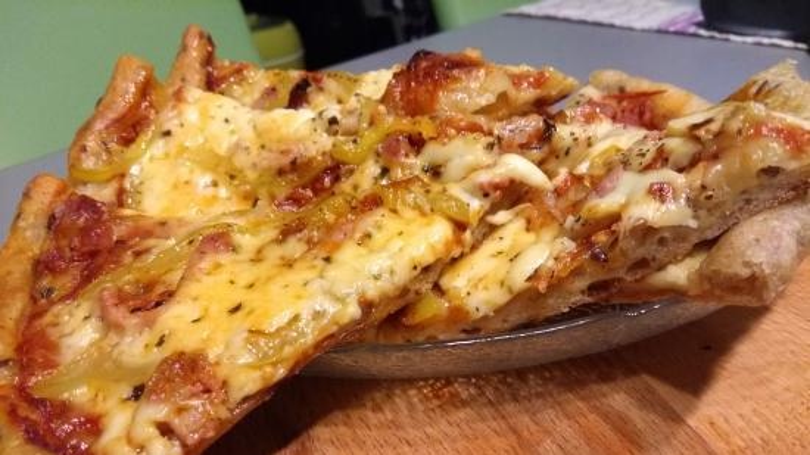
- estimated depth of the sliced pepperoncini at column 377, row 136 (inches): 20.3
- point column 582, row 223 camera depth (inches): 18.2
- depth reading for point column 336, row 386 (inches): 19.8
- point column 564, row 211 depth from viewpoint (inches): 18.7
